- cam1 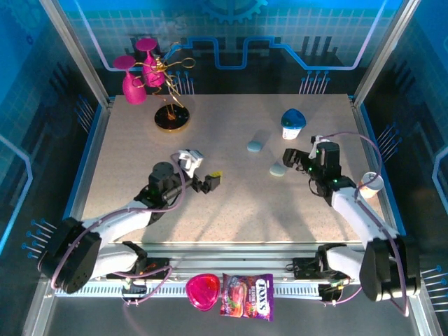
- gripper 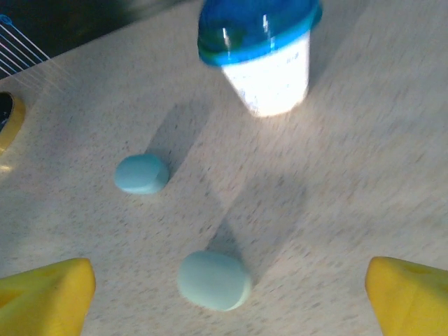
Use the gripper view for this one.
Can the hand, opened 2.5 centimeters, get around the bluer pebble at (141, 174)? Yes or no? no
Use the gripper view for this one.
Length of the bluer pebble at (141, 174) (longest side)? 6.1 centimeters
